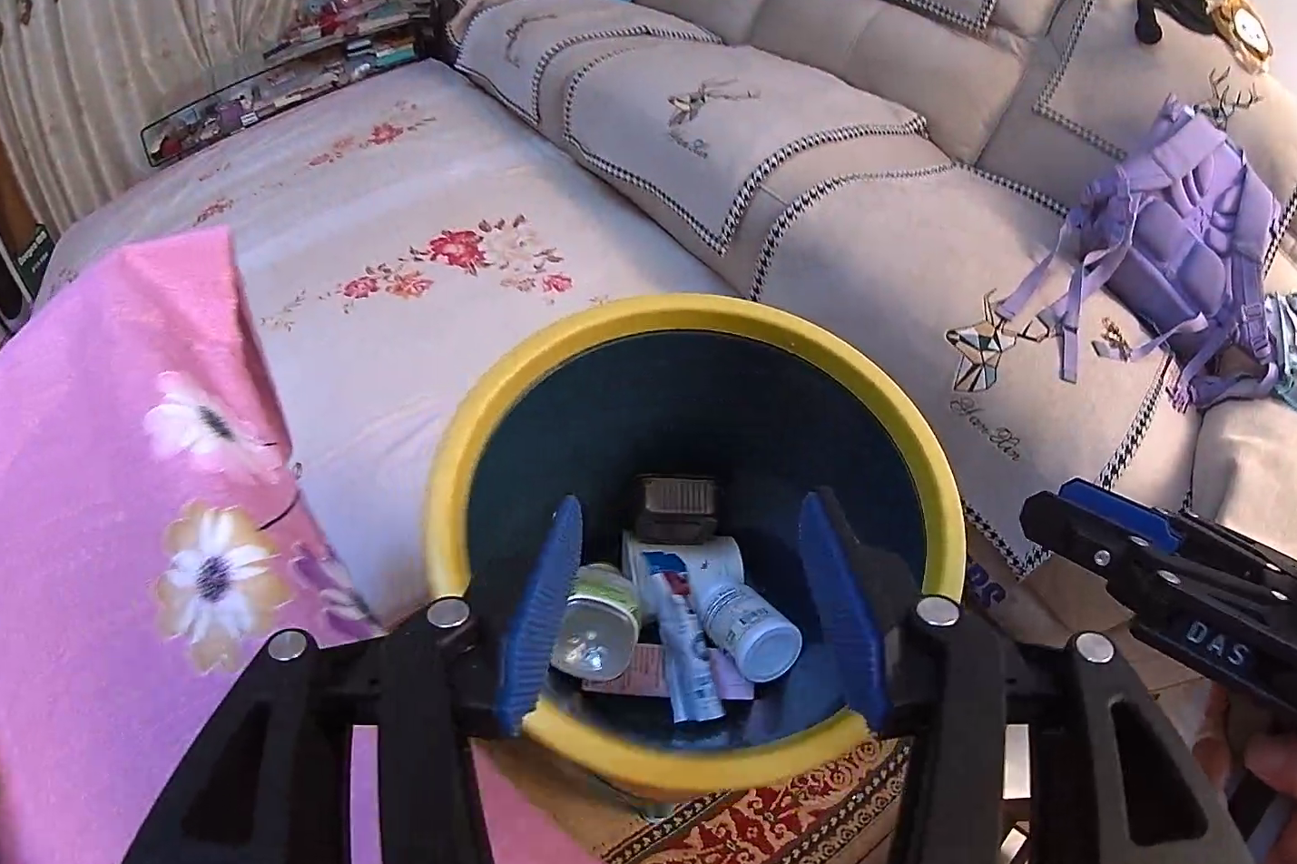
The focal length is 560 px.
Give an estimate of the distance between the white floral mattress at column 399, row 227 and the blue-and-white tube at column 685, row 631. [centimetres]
The distance is about 108.5 centimetres.
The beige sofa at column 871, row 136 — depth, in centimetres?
Maybe 94.0 centimetres.
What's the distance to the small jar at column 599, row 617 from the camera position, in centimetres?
About 28.2 centimetres.
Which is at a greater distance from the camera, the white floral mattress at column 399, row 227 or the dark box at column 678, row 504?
The white floral mattress is more distant.
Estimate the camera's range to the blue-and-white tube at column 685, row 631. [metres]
That's 0.357 metres.
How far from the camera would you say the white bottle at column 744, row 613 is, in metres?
Close to 0.338 metres.
